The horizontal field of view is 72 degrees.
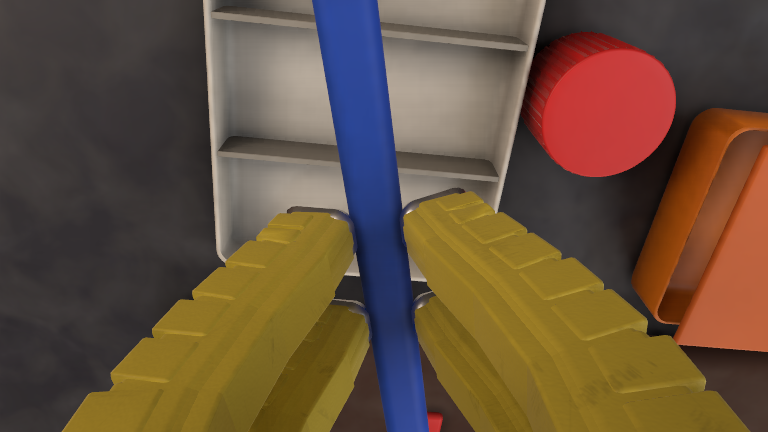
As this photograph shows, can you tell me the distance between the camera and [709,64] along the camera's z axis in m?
0.27

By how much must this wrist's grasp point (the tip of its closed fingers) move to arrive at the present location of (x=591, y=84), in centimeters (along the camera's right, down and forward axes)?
(9.1, -7.5, 8.5)

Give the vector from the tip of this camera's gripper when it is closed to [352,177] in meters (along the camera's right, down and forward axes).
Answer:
(-0.008, -0.026, -0.017)

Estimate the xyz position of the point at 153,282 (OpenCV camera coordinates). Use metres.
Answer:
(-0.146, 0.042, 0.333)

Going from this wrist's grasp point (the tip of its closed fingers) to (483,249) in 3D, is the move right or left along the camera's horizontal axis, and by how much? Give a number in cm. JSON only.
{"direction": "right", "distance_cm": 2.1}

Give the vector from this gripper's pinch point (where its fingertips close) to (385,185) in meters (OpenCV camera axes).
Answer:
(0.000, -0.024, -0.016)

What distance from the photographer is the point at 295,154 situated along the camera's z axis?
0.27 metres

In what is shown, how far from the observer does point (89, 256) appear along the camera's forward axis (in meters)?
0.32

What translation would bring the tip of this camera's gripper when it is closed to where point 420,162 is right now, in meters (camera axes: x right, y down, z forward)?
(0.019, -0.045, 0.132)

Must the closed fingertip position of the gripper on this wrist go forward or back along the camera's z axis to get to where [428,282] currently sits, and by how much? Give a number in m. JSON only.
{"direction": "back", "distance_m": 0.023}

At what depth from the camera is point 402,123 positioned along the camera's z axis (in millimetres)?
282

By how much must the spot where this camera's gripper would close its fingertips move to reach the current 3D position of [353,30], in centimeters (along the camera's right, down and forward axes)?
(-0.7, -5.6, -3.3)

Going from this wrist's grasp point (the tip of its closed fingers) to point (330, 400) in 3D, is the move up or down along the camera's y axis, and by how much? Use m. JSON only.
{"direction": "down", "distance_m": 0.028}

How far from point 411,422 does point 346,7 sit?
125mm

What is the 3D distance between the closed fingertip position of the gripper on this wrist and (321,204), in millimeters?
164

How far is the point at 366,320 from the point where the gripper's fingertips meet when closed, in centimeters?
1.4

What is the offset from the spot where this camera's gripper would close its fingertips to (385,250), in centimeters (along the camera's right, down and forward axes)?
(0.0, -0.8, -0.8)

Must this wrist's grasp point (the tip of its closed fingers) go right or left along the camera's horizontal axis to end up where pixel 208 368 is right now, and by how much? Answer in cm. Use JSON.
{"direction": "left", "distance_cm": 3.0}
